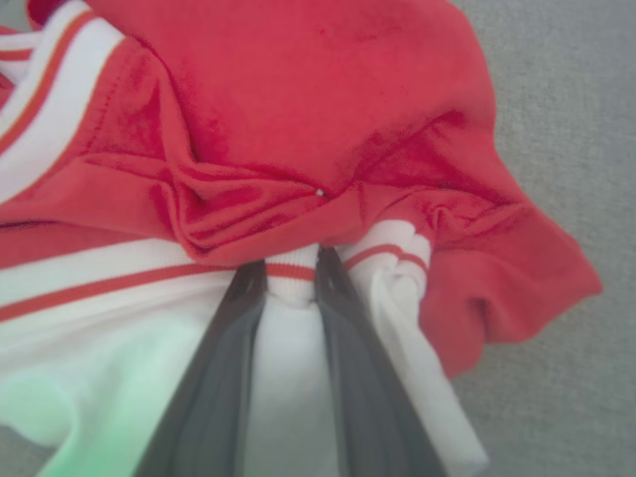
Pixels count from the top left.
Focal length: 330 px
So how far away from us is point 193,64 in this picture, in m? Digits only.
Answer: 0.093
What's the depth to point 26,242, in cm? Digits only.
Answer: 8.7
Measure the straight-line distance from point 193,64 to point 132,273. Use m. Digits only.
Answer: 0.064
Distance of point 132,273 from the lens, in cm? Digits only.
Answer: 8.9
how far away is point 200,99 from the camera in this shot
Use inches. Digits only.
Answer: 3.6
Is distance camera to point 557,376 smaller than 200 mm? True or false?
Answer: True.
